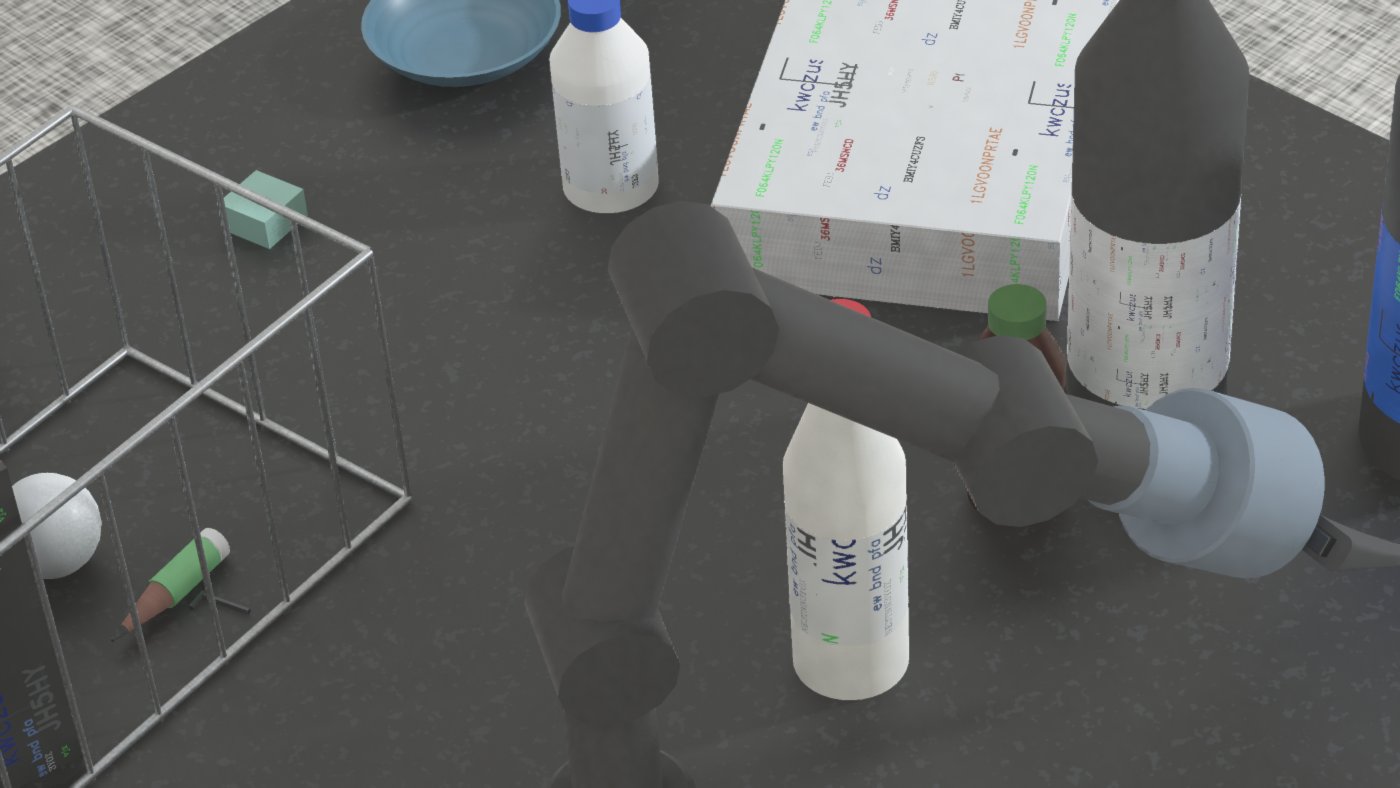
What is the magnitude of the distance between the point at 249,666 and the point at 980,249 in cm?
47.5

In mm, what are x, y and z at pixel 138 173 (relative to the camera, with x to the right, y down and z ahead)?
(-346, -136, 2049)

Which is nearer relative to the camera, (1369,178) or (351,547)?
(351,547)

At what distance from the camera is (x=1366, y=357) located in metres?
1.78

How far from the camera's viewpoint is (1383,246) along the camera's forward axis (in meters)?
1.72

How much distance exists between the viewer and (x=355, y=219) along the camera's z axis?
2.00m

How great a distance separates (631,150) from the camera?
1.97 m

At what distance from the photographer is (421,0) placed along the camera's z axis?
2.14m

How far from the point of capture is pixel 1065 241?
188.7 cm

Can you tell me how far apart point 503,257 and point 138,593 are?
32.5cm

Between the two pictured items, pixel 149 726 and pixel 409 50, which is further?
pixel 409 50

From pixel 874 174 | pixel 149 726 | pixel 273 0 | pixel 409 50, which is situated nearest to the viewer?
pixel 149 726

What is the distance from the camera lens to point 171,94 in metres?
2.11

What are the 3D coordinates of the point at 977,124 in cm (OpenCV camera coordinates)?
(16.2, -15.8, 194.2)

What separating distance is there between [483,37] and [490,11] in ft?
0.08

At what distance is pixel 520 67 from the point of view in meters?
2.08

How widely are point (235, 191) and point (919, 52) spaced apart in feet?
1.52
